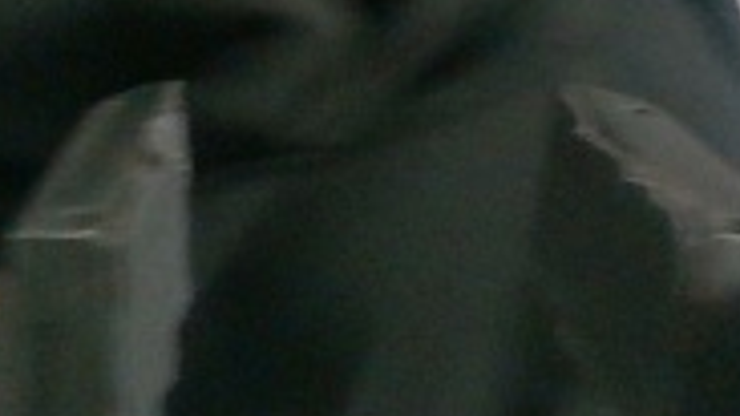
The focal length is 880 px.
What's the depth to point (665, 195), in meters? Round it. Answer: 0.08 meters, roughly.
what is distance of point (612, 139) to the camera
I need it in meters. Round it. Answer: The depth is 0.09 meters.
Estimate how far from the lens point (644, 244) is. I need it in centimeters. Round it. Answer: The camera is 8 centimeters from point (644, 244).
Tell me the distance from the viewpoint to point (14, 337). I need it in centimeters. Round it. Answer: Roughly 7 centimeters.
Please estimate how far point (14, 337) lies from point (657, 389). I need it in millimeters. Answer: Just about 54 millimeters.
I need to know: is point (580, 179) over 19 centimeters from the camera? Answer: no
